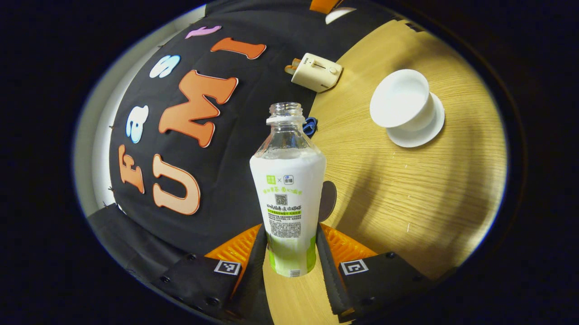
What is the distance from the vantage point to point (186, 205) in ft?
1.839

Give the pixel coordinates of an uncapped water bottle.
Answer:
(288,180)

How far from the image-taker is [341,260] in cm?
7.4

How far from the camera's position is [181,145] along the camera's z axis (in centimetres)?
51.3

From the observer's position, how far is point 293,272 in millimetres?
114

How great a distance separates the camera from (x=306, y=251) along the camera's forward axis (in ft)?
0.365

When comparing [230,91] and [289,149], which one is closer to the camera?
[289,149]

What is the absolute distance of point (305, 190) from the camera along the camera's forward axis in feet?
0.308

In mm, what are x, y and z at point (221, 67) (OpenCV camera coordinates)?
(-294, -477, 440)

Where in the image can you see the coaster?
[329,198]

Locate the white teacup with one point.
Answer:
[402, 101]

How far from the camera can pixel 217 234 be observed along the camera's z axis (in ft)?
2.081

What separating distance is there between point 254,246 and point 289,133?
0.103 m

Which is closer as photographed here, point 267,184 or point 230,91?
point 267,184

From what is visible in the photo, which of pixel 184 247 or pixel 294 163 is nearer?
pixel 294 163

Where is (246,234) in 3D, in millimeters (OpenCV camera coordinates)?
(-39, 73, 114)

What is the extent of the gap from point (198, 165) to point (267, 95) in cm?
45.0

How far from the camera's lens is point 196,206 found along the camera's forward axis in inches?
22.51

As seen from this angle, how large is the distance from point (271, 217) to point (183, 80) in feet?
2.489

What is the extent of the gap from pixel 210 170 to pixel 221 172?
54mm
